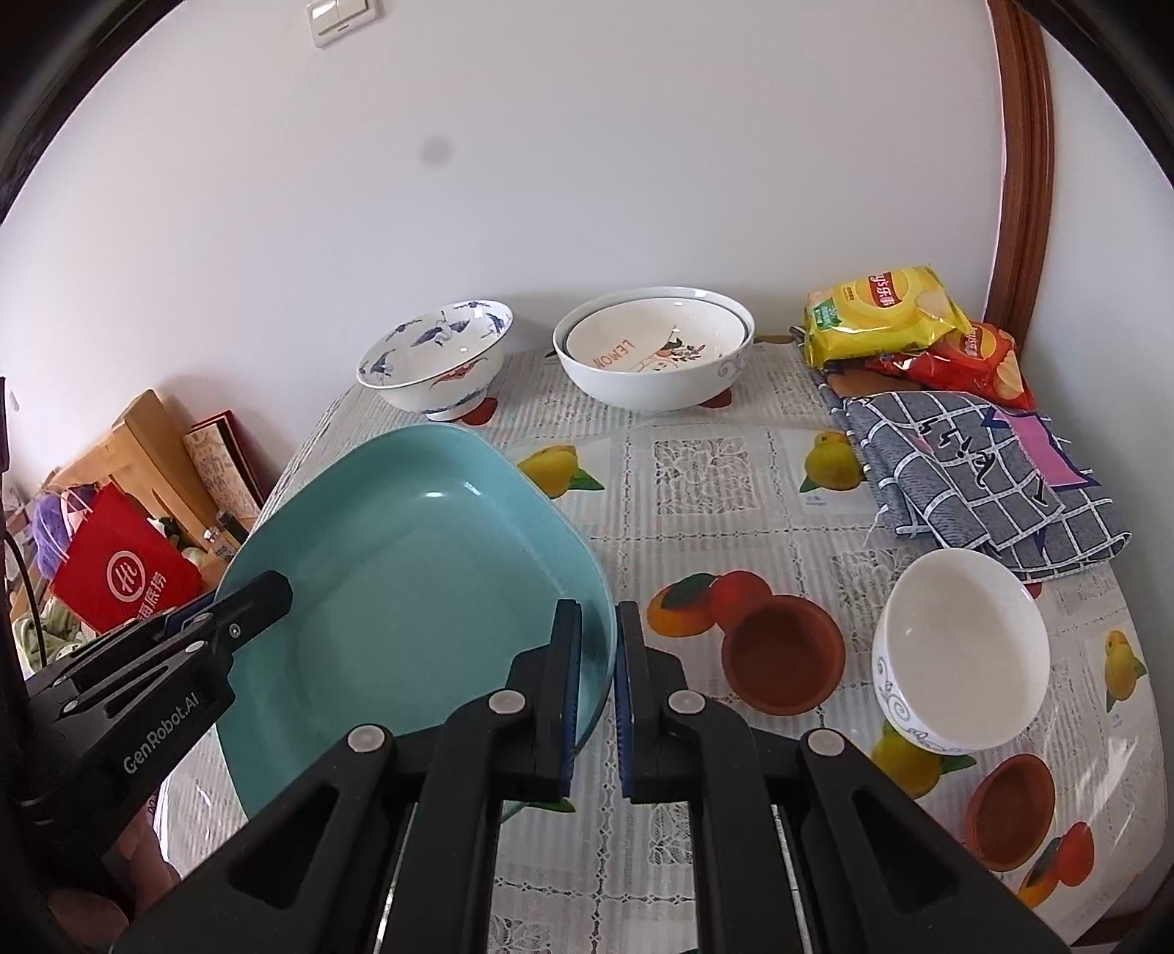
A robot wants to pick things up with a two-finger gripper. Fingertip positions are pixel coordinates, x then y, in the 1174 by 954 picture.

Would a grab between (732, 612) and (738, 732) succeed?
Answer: Yes

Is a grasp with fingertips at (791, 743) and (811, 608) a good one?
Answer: Yes

